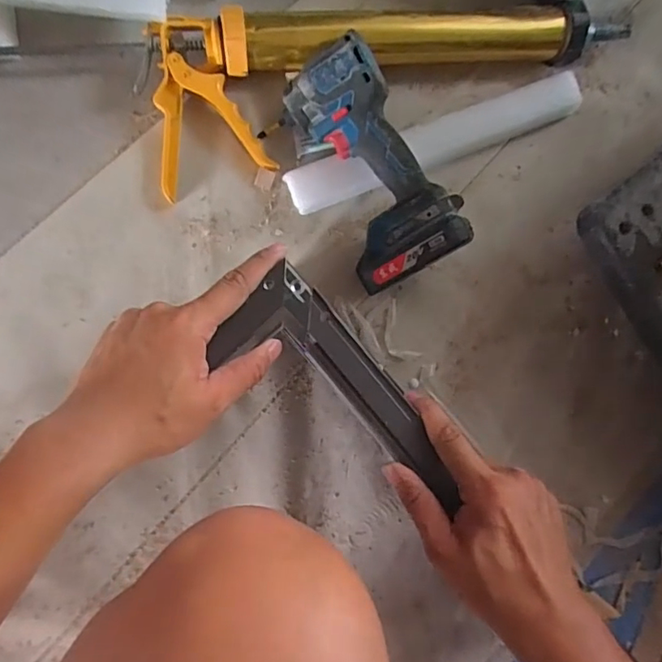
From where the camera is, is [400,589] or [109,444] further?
[400,589]

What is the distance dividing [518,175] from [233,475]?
0.460 metres

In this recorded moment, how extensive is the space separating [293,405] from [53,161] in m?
0.353

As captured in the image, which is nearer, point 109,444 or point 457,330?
point 109,444

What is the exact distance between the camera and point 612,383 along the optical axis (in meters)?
0.601

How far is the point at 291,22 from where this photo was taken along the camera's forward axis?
509 millimetres

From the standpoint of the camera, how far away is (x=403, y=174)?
1.636 feet

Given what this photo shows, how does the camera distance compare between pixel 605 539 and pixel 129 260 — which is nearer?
pixel 129 260

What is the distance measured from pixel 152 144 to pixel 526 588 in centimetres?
51.6

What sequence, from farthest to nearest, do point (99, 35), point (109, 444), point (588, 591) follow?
point (588, 591) > point (99, 35) > point (109, 444)

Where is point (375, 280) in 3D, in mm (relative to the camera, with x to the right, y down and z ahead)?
(43, -50, 509)

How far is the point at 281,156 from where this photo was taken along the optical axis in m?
0.555

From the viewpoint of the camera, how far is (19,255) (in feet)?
1.711

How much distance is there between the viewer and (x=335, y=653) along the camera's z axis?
19.9 centimetres

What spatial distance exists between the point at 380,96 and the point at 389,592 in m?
0.514

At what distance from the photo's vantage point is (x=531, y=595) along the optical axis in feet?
1.093

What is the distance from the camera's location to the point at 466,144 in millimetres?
569

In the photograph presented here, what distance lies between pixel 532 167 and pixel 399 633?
540mm

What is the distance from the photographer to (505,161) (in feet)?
1.949

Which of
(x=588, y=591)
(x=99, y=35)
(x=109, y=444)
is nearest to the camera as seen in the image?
(x=109, y=444)

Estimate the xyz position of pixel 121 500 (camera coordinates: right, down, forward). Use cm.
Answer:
(-21.6, 17.4, 53.6)

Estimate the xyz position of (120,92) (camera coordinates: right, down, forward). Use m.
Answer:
(-0.220, -0.250, 0.543)

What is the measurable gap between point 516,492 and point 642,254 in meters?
0.265
